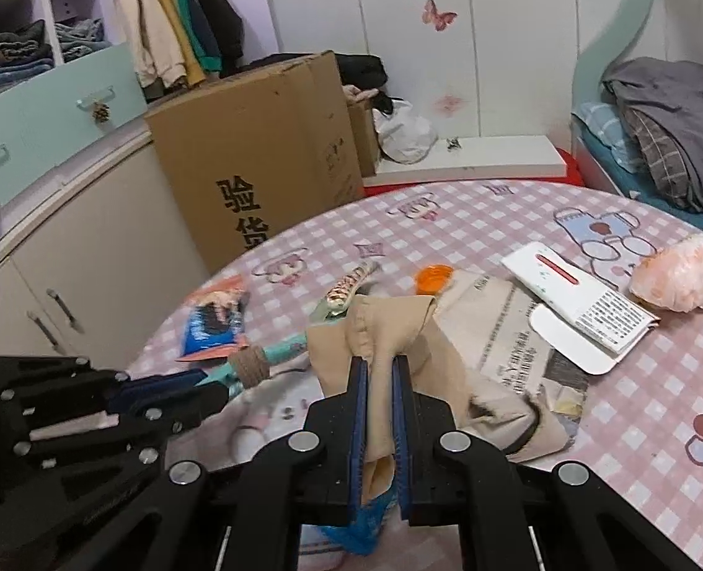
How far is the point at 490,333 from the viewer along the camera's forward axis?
0.209 meters

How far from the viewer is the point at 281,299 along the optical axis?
0.994 ft

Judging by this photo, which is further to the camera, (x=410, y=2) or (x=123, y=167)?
(x=410, y=2)

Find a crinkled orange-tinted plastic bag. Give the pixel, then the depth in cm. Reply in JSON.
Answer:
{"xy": [681, 274], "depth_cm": 17.0}

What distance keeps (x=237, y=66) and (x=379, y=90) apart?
0.523m

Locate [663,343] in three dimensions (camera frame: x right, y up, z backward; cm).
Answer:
(19.9, -4.0, -18.3)

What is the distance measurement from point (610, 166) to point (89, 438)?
127.8 cm

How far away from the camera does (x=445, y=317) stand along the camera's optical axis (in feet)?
0.738

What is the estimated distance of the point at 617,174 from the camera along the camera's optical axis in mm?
890

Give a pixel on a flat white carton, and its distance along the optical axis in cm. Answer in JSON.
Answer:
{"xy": [576, 293], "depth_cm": 20.5}

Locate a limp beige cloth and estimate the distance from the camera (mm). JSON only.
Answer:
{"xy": [384, 336], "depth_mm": 124}

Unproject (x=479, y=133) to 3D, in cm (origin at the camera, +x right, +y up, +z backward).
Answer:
(49.0, 58.8, -134.3)

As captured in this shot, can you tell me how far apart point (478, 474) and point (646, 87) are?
4.292ft

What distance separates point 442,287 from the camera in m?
0.251

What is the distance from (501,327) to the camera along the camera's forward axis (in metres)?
0.211

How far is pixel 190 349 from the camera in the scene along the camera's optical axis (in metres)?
0.258

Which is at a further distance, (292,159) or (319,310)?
(292,159)

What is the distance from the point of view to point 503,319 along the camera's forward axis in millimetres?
215

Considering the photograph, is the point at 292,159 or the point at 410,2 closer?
the point at 292,159

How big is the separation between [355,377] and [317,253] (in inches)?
9.78
